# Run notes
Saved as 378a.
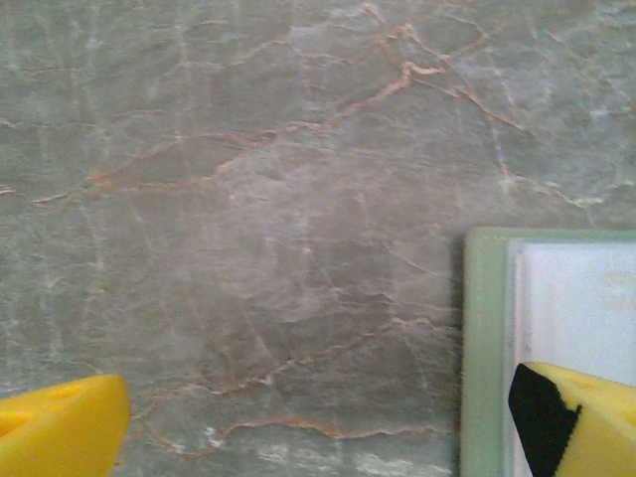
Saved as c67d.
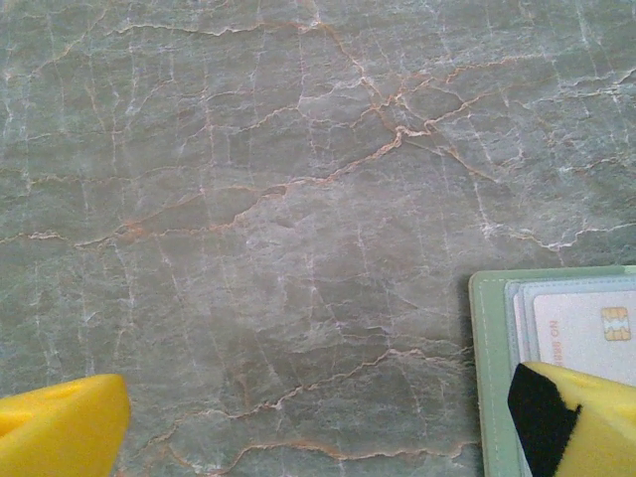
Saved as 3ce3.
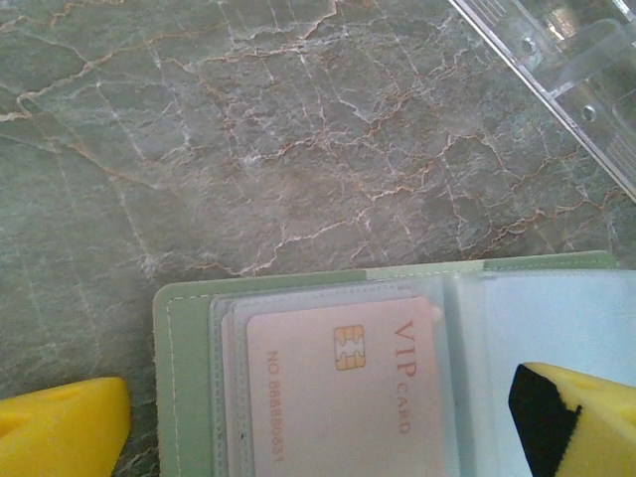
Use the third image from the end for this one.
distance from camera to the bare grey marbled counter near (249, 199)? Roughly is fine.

0.14 m

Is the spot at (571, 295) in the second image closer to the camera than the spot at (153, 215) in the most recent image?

no

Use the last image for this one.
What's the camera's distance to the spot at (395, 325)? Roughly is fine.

0.11 m

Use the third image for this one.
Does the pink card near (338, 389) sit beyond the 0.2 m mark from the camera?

no

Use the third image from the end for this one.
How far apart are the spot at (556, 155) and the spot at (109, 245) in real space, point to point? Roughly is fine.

0.16 m

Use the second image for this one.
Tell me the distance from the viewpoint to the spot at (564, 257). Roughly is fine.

0.15 m

